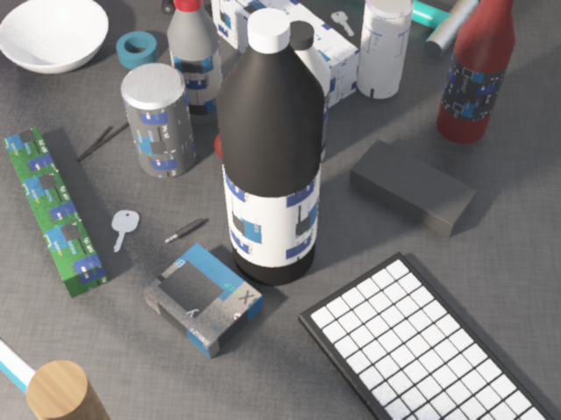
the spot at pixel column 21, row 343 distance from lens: 0.72 m
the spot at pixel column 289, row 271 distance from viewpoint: 0.74 m
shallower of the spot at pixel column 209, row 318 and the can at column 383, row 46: The spot at pixel column 209, row 318
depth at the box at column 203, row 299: 0.72 m
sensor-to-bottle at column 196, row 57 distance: 0.80 m
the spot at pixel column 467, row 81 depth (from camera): 0.79 m
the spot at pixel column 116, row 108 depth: 0.90 m
